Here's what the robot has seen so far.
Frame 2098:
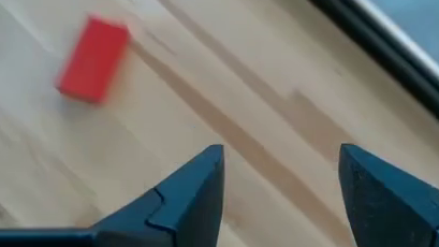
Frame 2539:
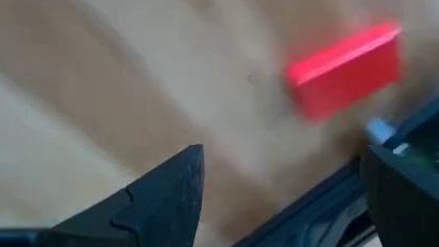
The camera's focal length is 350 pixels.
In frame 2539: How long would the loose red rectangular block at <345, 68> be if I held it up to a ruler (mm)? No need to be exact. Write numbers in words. Sixty-four millimetres
